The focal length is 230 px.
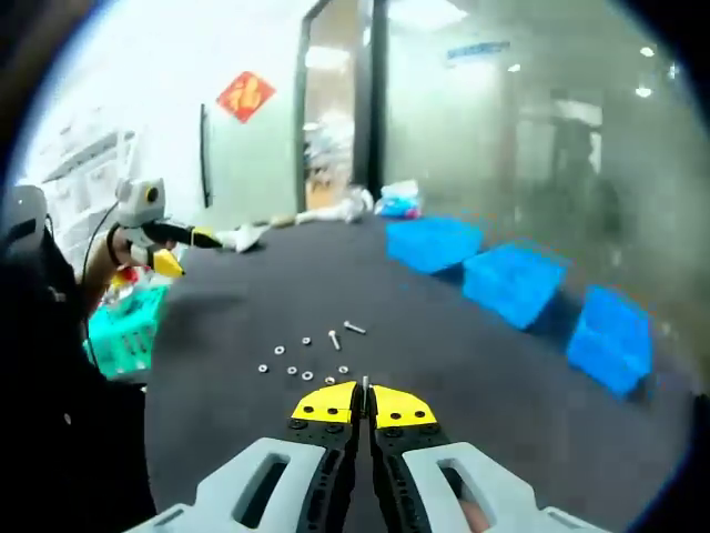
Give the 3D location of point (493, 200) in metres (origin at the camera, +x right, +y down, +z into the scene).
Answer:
(0.313, -0.182, 0.505)

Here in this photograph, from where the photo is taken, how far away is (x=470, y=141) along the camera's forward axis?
49.6 centimetres

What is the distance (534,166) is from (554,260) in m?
0.213

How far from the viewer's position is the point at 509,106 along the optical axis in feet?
1.189

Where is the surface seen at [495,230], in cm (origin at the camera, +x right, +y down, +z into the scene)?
(32.3, -10.9, 52.3)

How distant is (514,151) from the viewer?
0.407 m

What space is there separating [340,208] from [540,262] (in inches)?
20.30

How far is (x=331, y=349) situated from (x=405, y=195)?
53.9cm

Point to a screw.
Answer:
(364,384)

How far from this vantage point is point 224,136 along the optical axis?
120.5 cm

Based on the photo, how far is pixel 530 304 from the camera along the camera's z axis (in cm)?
22.8

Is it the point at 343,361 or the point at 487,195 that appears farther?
the point at 487,195

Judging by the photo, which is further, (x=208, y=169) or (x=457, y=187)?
(x=208, y=169)

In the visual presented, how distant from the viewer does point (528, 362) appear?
198mm

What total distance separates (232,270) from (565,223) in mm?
671

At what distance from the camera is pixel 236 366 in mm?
197

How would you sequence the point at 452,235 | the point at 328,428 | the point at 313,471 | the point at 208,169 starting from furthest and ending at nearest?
1. the point at 208,169
2. the point at 452,235
3. the point at 328,428
4. the point at 313,471

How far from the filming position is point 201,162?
3.902 feet
